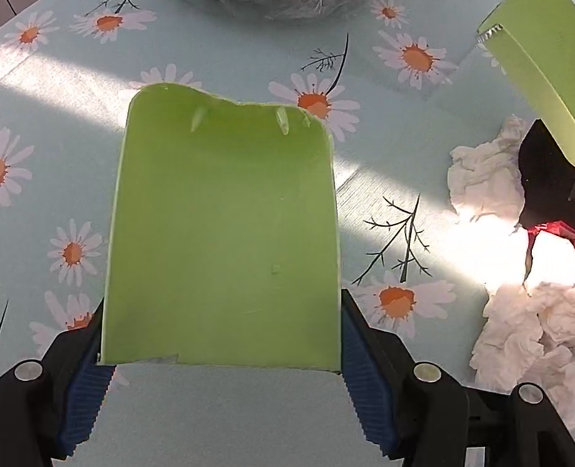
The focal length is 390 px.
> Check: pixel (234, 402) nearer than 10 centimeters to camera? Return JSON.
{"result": false}
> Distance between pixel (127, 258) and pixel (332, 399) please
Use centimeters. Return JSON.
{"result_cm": 15}
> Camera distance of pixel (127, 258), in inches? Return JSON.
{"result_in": 4}
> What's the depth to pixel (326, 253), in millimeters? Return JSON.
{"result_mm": 120}
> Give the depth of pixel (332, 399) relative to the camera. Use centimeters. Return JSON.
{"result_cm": 20}
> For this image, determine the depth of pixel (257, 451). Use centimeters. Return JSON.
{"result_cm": 19}
